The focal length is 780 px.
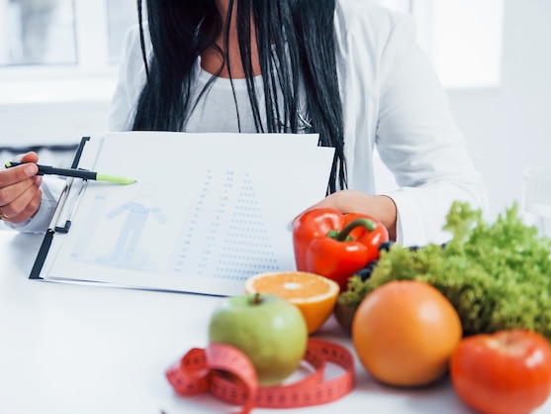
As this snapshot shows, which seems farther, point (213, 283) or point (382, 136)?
point (382, 136)

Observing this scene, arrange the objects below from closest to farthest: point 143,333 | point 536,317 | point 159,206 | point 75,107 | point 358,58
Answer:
1. point 536,317
2. point 143,333
3. point 159,206
4. point 358,58
5. point 75,107

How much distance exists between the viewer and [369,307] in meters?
0.71

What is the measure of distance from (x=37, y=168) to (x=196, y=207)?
280 millimetres

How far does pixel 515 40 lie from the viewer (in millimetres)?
2327

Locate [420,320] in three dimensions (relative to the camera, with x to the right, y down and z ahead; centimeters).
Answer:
(13, 10, 68)

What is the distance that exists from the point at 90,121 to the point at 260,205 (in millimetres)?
1415

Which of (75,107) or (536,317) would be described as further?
(75,107)

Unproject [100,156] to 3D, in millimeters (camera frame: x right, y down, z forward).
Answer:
(-261, -75, 1156)

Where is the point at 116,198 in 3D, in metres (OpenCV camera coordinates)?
(-0.23, -0.01, 1.10)

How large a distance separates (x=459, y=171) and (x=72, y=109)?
137 cm

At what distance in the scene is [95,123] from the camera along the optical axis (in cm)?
233

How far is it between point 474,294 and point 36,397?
1.38 ft

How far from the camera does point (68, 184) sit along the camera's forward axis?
1138 mm

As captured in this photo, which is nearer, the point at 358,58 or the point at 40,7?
the point at 358,58

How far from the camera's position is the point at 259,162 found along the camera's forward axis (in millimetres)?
1080

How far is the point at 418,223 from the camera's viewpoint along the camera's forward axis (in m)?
1.12

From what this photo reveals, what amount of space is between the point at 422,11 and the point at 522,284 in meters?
1.99

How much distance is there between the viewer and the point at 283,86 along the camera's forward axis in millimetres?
1365

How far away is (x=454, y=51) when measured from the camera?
8.08 feet

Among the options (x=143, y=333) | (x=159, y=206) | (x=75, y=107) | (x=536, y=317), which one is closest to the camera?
(x=536, y=317)

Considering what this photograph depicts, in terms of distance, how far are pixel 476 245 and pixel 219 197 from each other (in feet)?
1.34

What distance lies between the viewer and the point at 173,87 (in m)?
1.47
